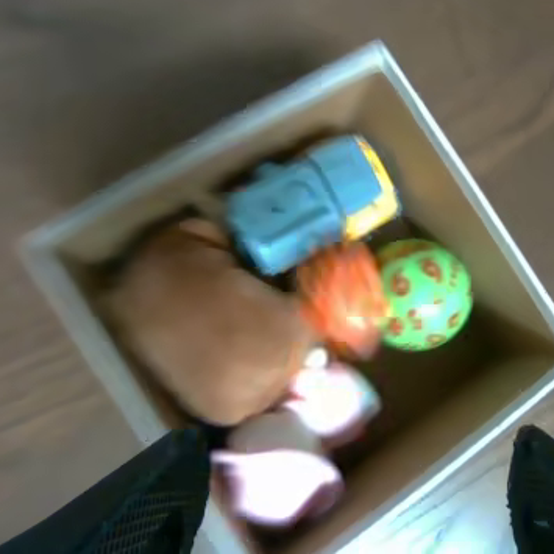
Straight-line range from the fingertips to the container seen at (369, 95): 8.6 inches.
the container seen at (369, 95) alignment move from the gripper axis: 0.4 inches to the right; 1.5 inches up.
